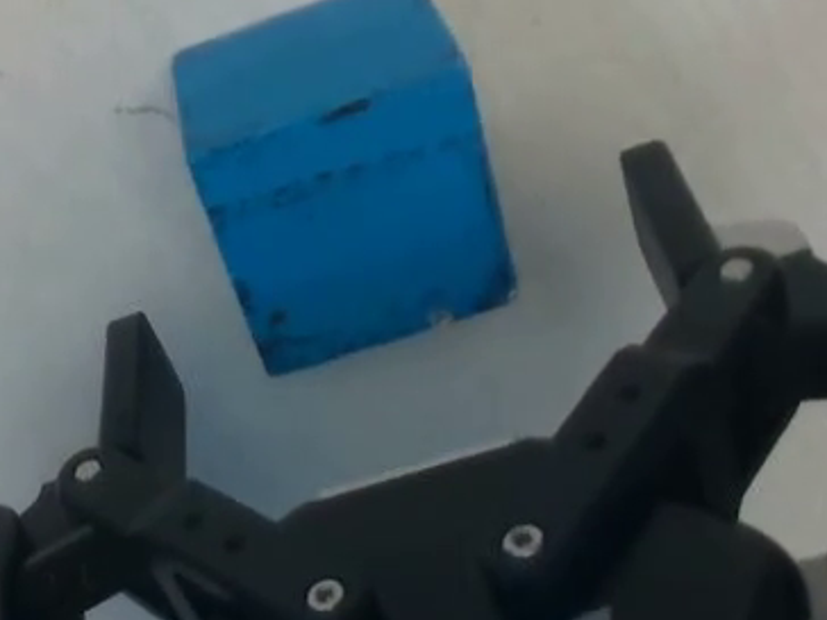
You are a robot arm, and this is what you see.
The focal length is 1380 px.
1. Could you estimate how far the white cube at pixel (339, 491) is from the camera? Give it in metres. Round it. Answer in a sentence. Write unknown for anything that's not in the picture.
unknown
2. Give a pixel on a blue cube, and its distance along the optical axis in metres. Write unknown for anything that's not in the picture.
(341, 166), 0.24 metres
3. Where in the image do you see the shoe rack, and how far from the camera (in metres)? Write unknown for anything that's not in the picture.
unknown
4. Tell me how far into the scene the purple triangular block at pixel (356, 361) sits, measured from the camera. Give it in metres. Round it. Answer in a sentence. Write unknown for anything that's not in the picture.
unknown
